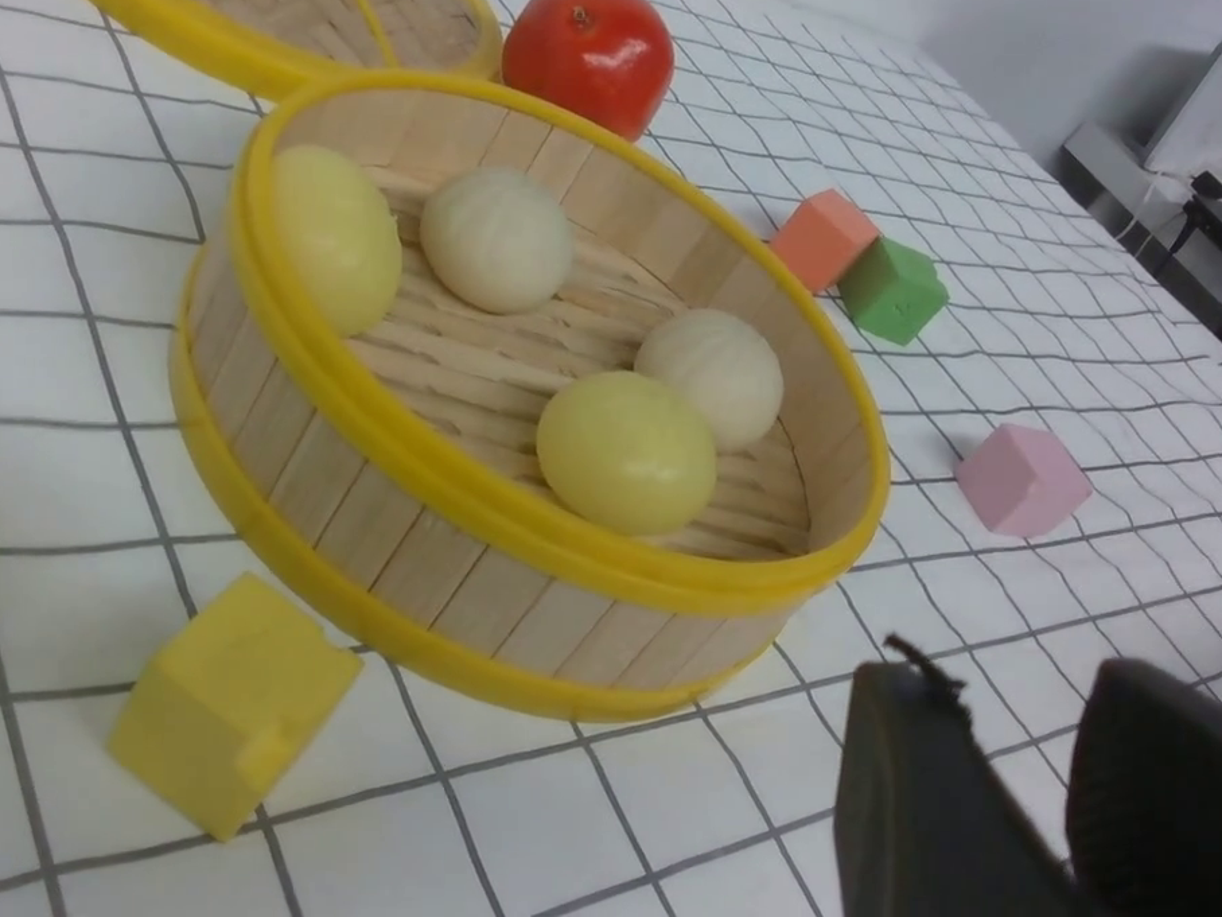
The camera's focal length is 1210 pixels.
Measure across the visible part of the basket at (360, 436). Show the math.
Actual size ≈ 18.5 cm
Edges: (227, 213), (806, 599)
Size in pixels = √((806 - 227)² + (599 - 213)²) = 696 px
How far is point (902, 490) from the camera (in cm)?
51.3
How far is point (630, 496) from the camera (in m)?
0.334
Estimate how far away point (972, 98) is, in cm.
100.5
